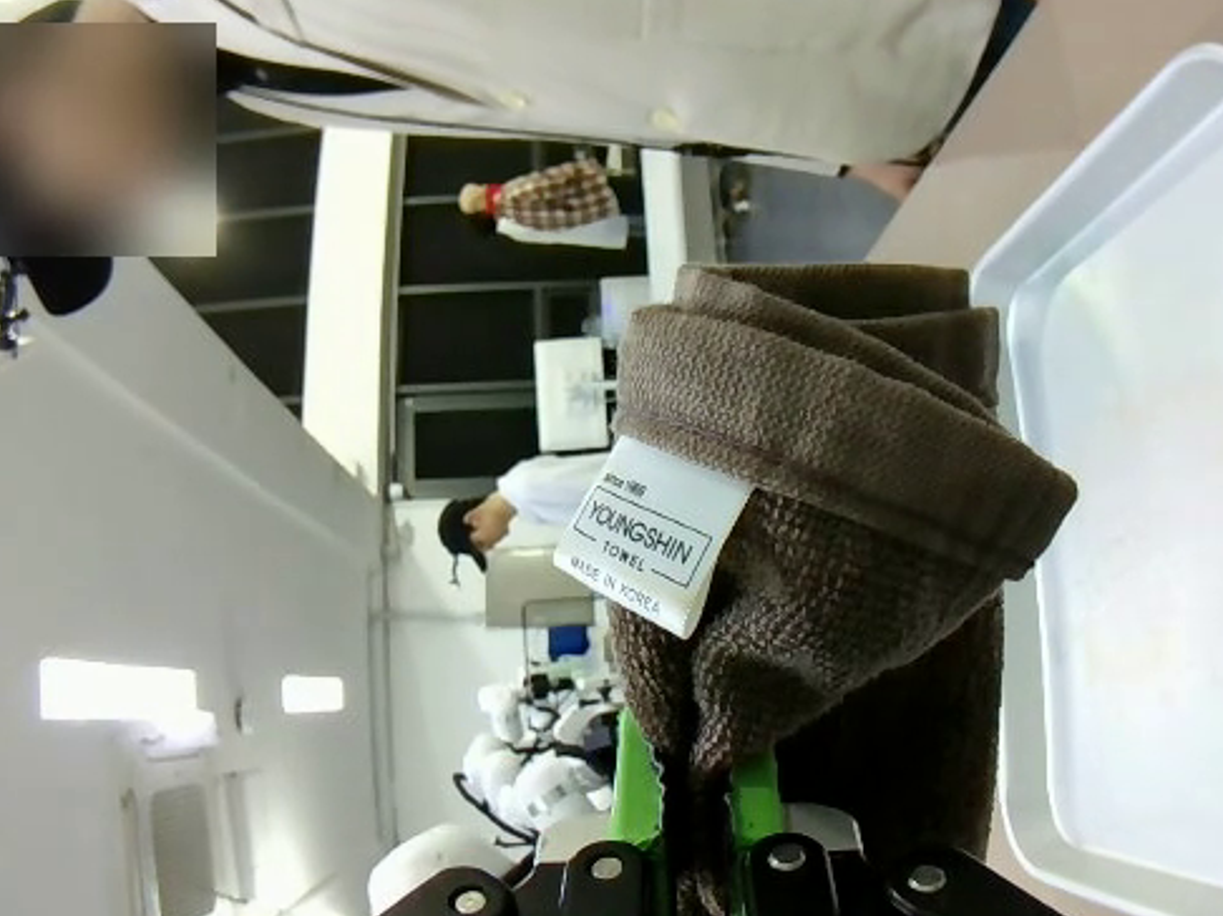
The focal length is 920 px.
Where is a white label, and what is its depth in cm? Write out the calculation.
Position in the image: (642, 542)
Opposite edges: (619, 603), (678, 458)
Span in the image = sqrt((678 - 619)^2 + (603 - 458)^2) = 157 px
Actual span ≈ 2.0 cm
Depth = focal length * actual span / span in the image = 920 * 2.0 / 157 = 11.7 cm
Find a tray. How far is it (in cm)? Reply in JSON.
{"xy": [1201, 728], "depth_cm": 35.1}
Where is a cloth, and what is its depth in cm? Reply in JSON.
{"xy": [831, 383], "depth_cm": 10.7}
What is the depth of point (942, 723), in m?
0.130
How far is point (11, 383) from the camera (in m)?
2.018
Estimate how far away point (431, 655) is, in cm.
515.6
